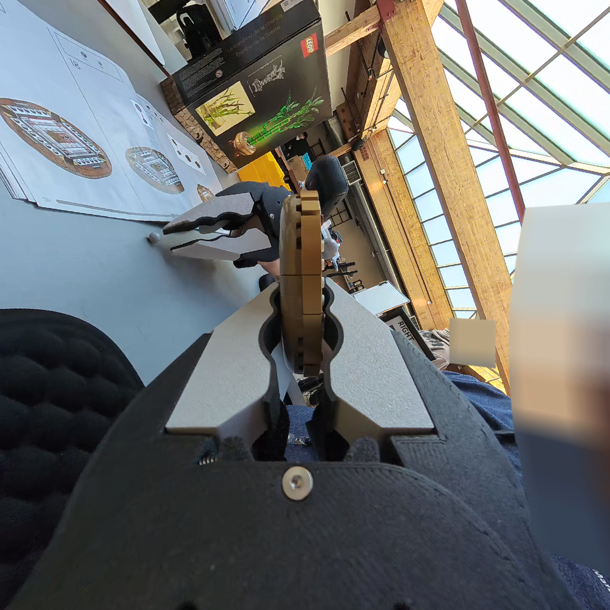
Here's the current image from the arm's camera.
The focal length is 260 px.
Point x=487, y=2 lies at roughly 3.98 m from the camera.
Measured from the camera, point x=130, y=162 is 0.24 m away.
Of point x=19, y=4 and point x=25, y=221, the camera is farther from point x=19, y=4.
